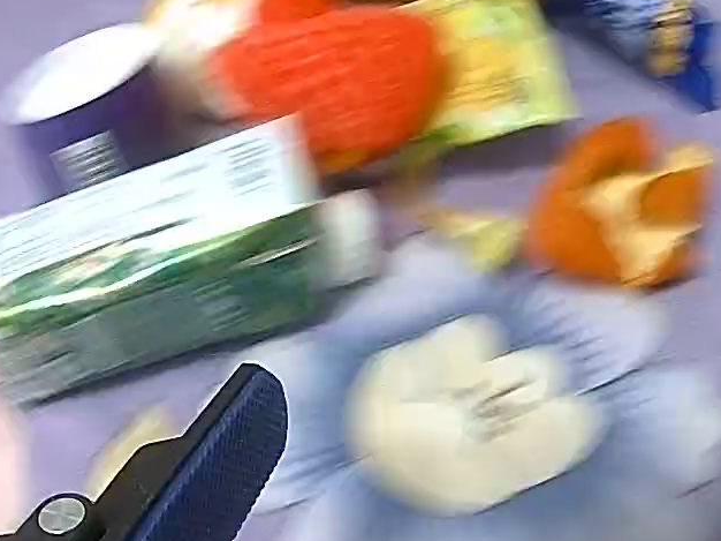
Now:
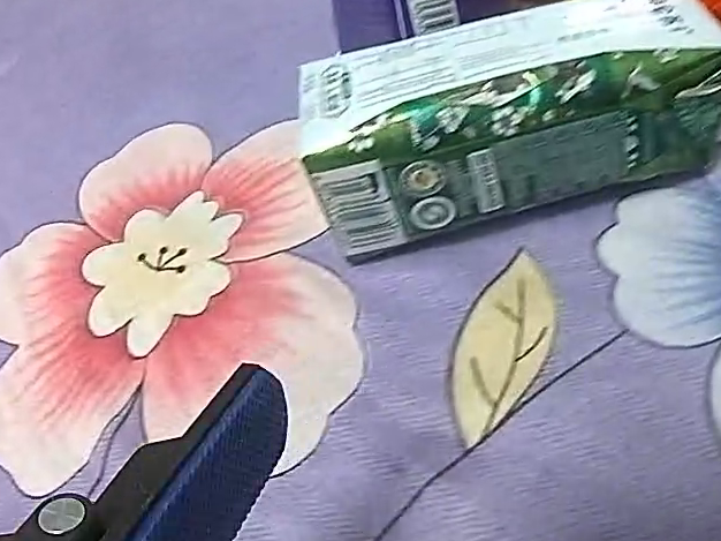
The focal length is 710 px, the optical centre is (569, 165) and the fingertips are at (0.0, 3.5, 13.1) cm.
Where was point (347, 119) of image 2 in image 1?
out of view
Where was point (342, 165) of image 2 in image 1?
out of view
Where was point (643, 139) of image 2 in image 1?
[244, 296]
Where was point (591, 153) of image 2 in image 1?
[187, 316]
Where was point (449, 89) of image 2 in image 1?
[58, 261]
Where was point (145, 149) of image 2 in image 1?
out of view
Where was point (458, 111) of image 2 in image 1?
[59, 285]
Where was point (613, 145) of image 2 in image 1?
[204, 308]
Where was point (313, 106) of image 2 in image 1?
out of view
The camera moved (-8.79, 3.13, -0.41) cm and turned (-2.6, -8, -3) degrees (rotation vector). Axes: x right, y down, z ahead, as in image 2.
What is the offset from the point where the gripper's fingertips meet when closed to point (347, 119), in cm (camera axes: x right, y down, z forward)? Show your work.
Same point in image 1: out of view, so can't triangulate
Depth by eye: about 17.2 cm
Right of the camera: about -5.6 cm
Down from the camera: about -1.2 cm
Offset = (right, down, depth) - fingertips = (-5.6, -1.2, 17.2) - (0.0, 3.5, 13.1) = (-5.6, -4.7, 4.1) cm
Would the fingertips close on that exact spot? no
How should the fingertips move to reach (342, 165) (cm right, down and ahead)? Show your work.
Same point in image 1: out of view, so can't triangulate
Depth by eye: about 17.0 cm
Right of the camera: about -5.6 cm
Down from the camera: about 0.0 cm
Offset = (right, down, depth) - fingertips = (-5.6, 0.0, 17.0) - (0.0, 3.5, 13.1) = (-5.6, -3.5, 3.9) cm
Would the fingertips close on that exact spot? no
